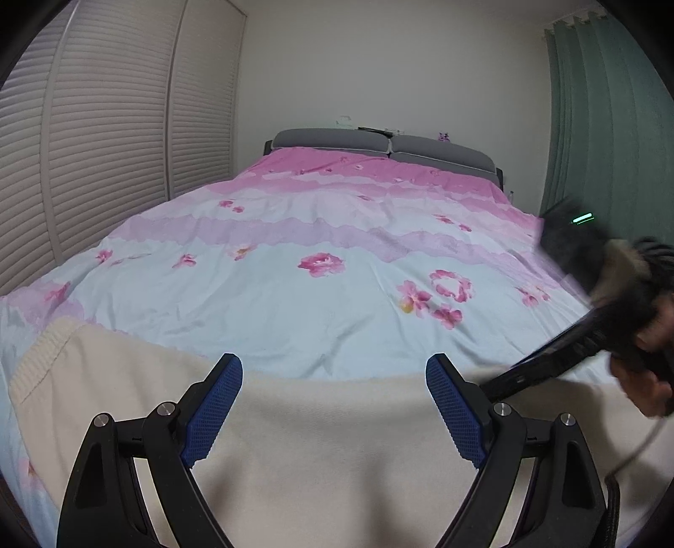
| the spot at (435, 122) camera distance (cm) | 175.5 |
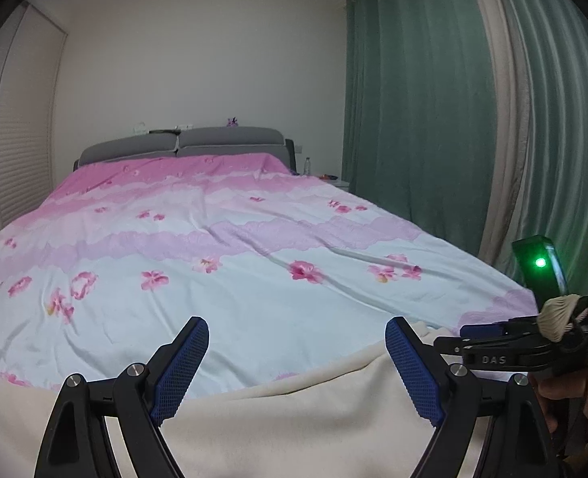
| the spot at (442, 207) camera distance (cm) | 139.1 |
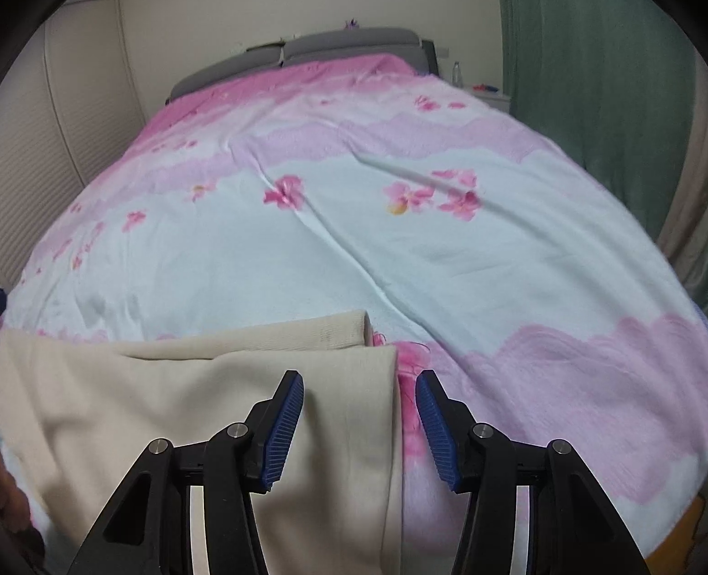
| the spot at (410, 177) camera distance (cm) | 28.1 |
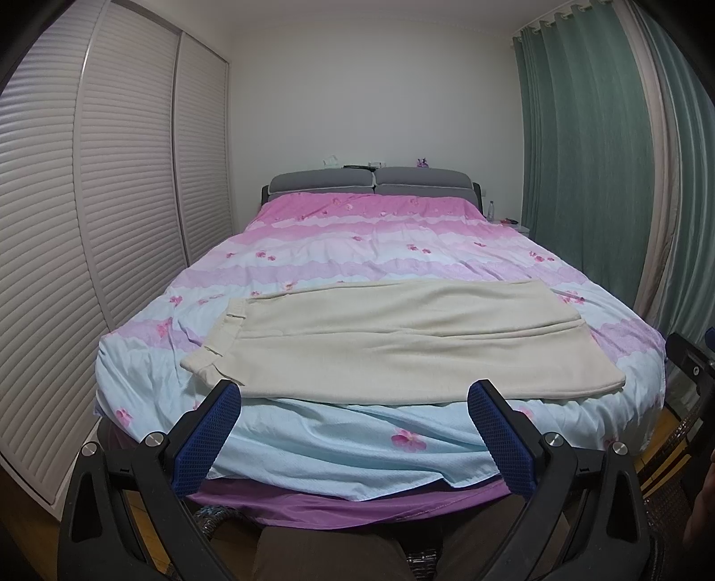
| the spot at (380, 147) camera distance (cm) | 226.8 |
